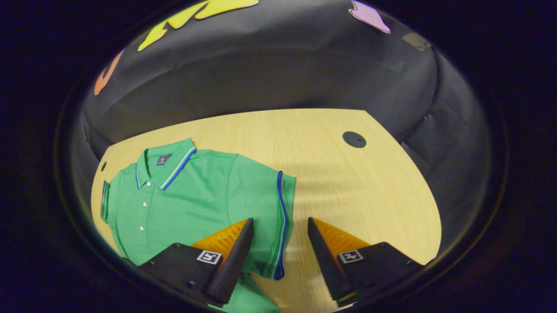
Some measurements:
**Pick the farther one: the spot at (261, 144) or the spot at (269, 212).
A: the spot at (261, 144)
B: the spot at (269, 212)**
A

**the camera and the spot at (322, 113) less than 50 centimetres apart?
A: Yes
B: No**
A

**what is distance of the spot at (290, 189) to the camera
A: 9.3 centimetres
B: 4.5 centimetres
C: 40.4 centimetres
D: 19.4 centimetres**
D

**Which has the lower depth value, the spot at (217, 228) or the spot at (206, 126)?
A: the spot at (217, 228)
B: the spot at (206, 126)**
A

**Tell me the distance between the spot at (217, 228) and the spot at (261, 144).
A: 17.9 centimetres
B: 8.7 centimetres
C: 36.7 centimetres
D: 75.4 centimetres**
A

